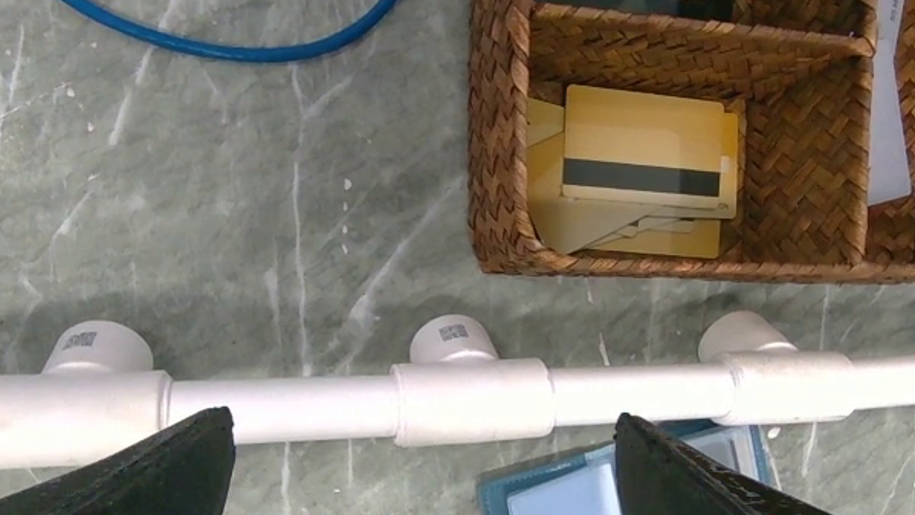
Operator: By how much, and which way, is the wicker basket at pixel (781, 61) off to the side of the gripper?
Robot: 0.150 metres right
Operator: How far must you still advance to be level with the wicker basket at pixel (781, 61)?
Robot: about 0.200 metres
